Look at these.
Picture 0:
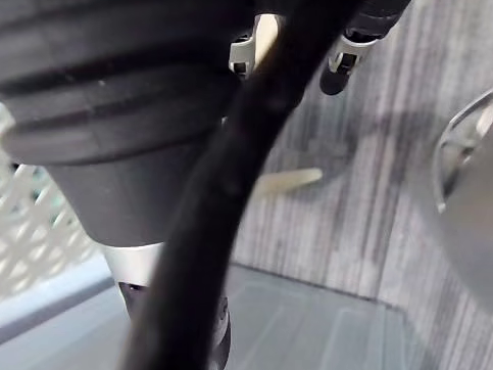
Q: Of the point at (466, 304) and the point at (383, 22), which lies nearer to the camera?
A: The point at (383, 22).
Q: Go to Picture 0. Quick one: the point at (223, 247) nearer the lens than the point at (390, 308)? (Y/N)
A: Y.
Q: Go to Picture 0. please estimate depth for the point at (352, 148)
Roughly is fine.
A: 0.59 metres.
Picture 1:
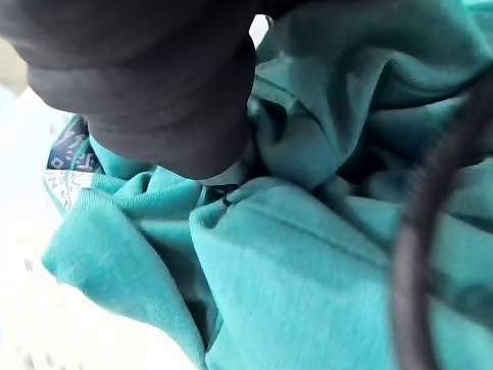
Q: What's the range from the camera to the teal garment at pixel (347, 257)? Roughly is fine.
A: 0.09 metres.
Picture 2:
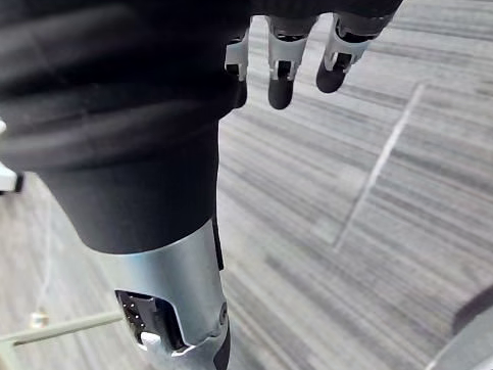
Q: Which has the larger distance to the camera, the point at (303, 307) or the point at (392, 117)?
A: The point at (303, 307).
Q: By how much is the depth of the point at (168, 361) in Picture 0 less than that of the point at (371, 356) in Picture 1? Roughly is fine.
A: 0.03 metres.
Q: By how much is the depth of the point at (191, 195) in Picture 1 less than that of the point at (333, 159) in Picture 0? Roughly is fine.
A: 0.50 metres.
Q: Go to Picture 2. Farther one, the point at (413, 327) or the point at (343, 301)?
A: The point at (343, 301).
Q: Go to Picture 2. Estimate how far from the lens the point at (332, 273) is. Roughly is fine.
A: 0.55 metres.
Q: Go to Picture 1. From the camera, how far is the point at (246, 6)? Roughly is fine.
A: 0.07 metres.
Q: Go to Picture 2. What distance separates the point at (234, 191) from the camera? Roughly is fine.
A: 0.72 metres.
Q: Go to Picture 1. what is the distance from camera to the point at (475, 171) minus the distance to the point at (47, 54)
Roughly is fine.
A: 0.03 metres.
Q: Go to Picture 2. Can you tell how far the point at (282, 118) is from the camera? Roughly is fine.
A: 0.65 metres.
